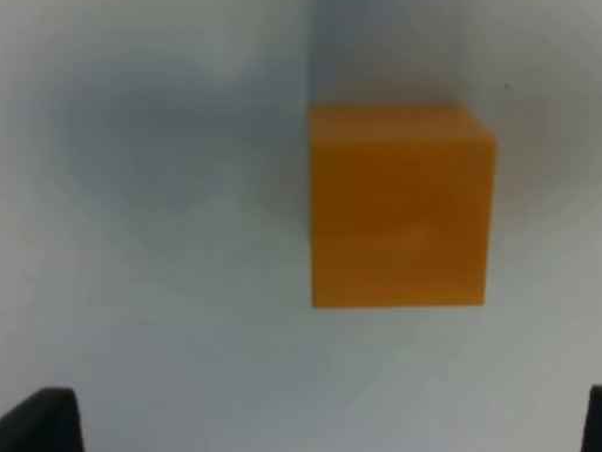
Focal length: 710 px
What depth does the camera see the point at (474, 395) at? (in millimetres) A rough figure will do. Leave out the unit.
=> 239
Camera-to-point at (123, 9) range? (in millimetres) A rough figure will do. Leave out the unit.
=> 194
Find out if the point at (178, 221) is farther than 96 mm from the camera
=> yes
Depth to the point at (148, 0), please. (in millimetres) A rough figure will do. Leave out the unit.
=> 193
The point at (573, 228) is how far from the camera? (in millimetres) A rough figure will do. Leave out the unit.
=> 215
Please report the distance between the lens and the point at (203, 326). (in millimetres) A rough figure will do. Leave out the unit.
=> 230
